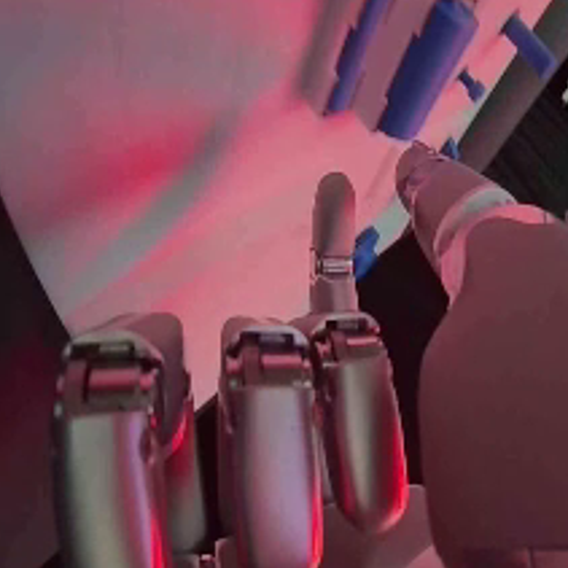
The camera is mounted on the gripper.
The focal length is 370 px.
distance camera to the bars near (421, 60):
0.132 m
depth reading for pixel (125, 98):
0.093 m
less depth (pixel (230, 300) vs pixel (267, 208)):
pixel (267, 208)
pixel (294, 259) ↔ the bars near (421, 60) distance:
0.141 m
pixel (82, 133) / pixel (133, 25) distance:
0.026 m
